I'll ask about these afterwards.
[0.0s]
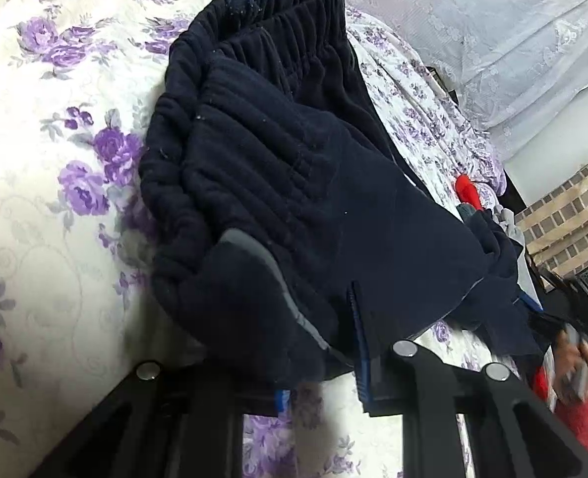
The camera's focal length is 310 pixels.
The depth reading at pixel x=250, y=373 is 7.2 cm.
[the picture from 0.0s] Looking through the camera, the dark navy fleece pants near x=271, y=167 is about 10.2 cm away.
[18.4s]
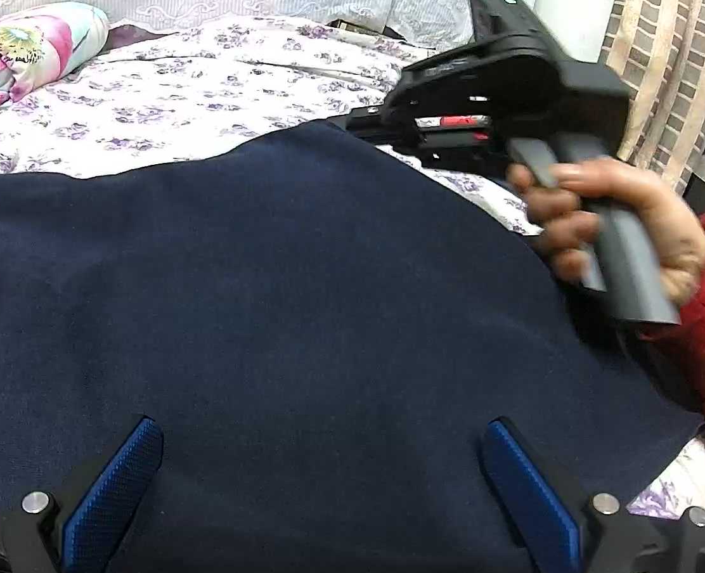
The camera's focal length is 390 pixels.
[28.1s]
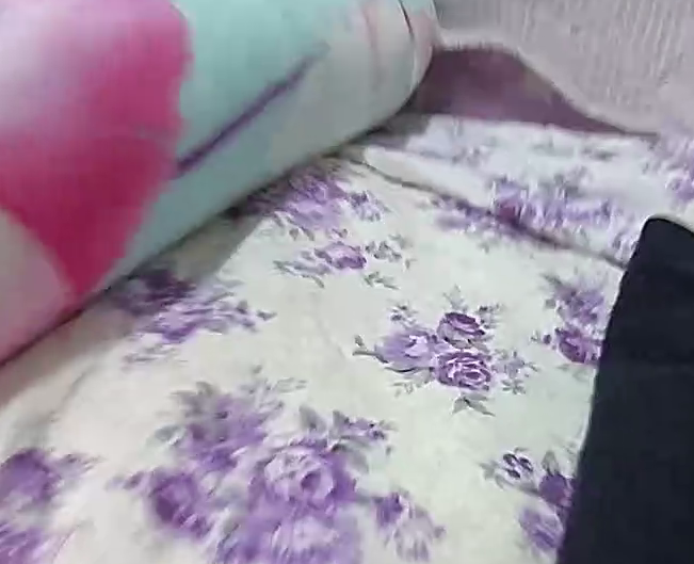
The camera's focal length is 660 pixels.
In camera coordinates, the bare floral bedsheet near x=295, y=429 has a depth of 18.7 cm.
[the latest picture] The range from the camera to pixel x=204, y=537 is 14.9 cm.
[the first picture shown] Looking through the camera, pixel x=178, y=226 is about 7.8 cm away.
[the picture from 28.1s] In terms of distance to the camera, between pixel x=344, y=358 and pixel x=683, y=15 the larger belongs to pixel x=683, y=15.
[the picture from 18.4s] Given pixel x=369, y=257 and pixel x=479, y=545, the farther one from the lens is pixel x=369, y=257.
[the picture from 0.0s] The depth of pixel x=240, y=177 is 9.3 cm.
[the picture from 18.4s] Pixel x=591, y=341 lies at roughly 15.3 cm from the camera.
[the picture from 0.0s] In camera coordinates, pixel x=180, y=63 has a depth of 10.5 cm.
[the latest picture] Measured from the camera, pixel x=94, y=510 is 15.0 cm away.
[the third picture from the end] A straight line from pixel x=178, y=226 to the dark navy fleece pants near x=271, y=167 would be 4.0 cm long.
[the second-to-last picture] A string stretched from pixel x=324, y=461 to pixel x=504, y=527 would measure 5.4 cm.
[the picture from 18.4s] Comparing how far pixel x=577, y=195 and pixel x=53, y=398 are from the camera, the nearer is pixel x=53, y=398.
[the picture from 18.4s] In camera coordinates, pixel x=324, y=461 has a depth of 9.6 cm.
